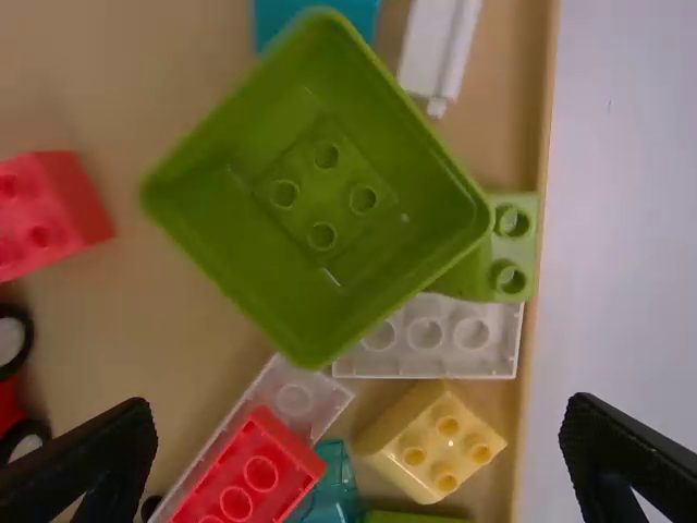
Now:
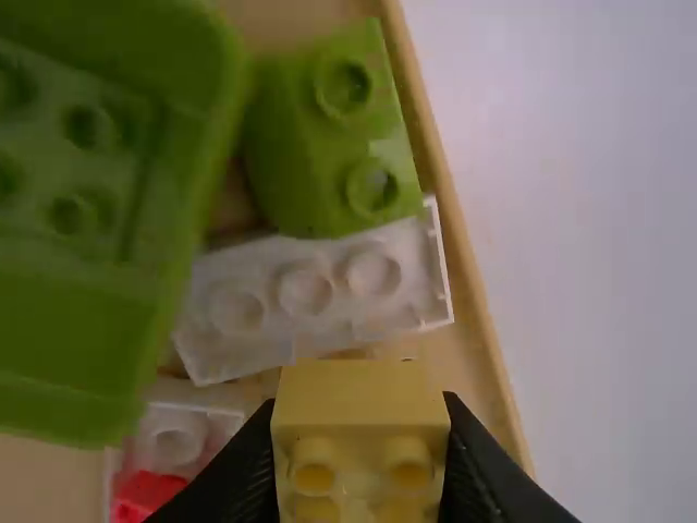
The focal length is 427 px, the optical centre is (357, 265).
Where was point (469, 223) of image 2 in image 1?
[537, 315]
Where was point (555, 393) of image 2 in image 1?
[555, 468]
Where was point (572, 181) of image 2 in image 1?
[615, 310]
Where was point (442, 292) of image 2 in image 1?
[512, 355]
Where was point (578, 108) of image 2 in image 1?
[634, 263]
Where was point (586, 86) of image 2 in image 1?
[643, 251]
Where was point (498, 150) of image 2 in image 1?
[572, 272]
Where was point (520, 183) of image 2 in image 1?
[579, 299]
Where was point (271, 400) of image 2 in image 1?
on the gripper
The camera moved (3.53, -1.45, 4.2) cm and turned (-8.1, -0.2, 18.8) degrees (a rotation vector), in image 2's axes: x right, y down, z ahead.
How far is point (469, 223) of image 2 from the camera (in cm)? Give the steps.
In image 1: (537, 315)
Lens distortion: small
Without the rotation = (537, 315) rotated by (8.1, 0.2, -18.8) degrees = (536, 194)
Parallax in x = 536 − 469 = 67 px
Pixels from centre = 536 − 357 = 179 px
Depth = (focal length × move right − pixels from centre × move ahead) ÷ parallax = (427 × 3.53 − 179 × 4.2) ÷ 67 = (1507.31 − 751.8) ÷ 67 = 755.51 ÷ 67 = 11.3 cm
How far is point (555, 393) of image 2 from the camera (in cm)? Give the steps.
In image 1: (555, 468)
Lens distortion: small
Without the rotation = (555, 468) rotated by (8.1, 0.2, -18.8) degrees = (591, 330)
Parallax in y = 330 − 393 = -63 px
Pixels from centre = 330 − 265 = 65 px
Depth = (focal length × move down − pixels from centre × move ahead) ÷ parallax = (427 × (-1.45) − 65 × 4.2) ÷ (-63) = (-619.15 − 273) ÷ (-63) = -892.15 ÷ (-63) = 14.2 cm
